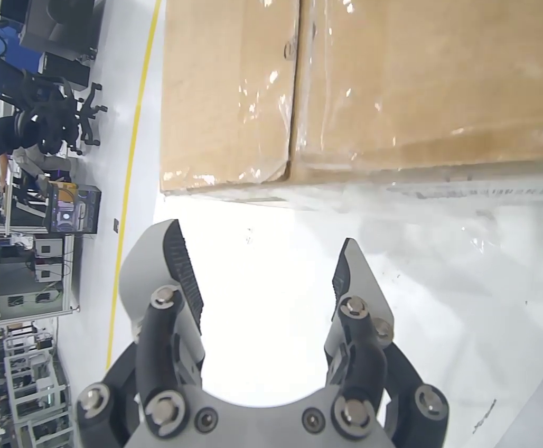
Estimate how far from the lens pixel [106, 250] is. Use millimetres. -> Approximately 2419 mm.
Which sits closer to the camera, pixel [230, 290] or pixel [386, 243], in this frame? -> Pixel [386, 243].
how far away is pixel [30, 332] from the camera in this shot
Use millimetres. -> Approximately 4446 mm.
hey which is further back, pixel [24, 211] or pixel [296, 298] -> Pixel [24, 211].
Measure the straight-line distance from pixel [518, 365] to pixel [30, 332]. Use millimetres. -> Approximately 6849 mm.
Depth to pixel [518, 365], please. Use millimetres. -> Approximately 174 mm.
